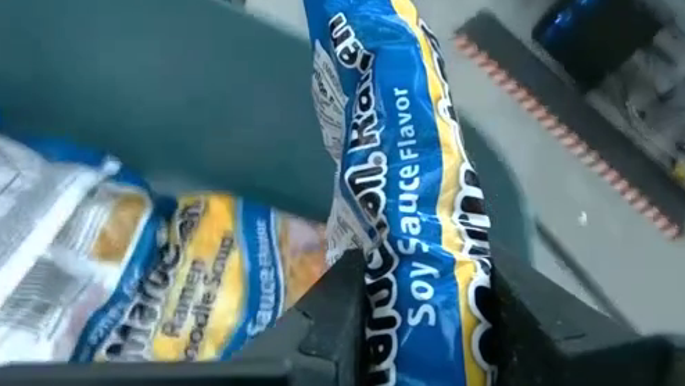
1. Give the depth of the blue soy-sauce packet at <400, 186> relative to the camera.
Approx. 9.1 centimetres.
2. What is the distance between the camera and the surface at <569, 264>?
Approx. 166.7 centimetres.
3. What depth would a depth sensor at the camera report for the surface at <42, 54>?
Approx. 20.4 centimetres.
